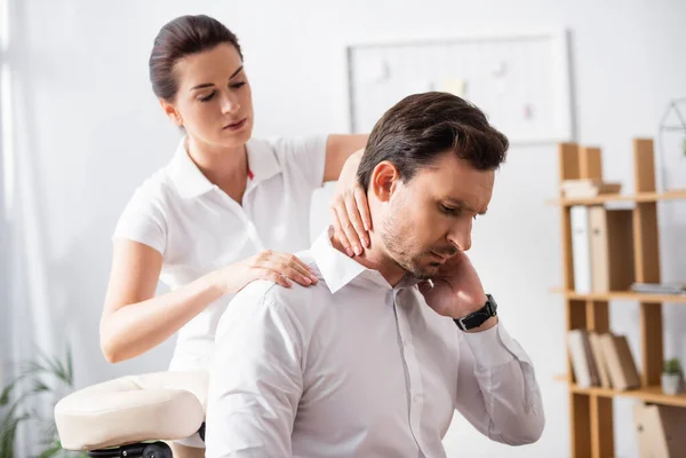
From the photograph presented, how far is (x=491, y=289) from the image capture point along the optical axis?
3.74 m

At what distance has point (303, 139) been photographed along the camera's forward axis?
2152mm

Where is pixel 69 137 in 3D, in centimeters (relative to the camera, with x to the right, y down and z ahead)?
(-122, -41, 389)

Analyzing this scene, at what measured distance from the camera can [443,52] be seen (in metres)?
3.73

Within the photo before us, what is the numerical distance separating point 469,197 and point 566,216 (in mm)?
2240

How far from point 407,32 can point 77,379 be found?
2104mm

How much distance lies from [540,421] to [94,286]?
267 cm

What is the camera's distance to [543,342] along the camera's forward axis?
12.3ft

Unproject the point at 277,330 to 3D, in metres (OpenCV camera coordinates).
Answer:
(-0.10, 0.16, 1.37)

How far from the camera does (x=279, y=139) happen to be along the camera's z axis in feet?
7.11

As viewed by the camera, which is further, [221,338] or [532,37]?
[532,37]

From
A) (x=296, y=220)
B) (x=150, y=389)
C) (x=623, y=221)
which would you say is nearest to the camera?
(x=150, y=389)

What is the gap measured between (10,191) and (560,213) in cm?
238

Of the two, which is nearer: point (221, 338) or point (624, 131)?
point (221, 338)

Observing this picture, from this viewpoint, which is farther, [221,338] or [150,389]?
[150,389]

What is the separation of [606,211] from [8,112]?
2.60 meters

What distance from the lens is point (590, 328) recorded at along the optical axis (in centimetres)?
353

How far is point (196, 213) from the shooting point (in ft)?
6.57

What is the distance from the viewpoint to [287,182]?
2.10m

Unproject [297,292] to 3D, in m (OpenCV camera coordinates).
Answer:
(-0.07, 0.10, 1.42)

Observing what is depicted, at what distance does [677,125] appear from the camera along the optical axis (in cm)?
364

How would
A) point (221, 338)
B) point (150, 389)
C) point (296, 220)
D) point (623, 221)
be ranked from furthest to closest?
point (623, 221)
point (296, 220)
point (150, 389)
point (221, 338)

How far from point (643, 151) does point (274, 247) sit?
1861 mm
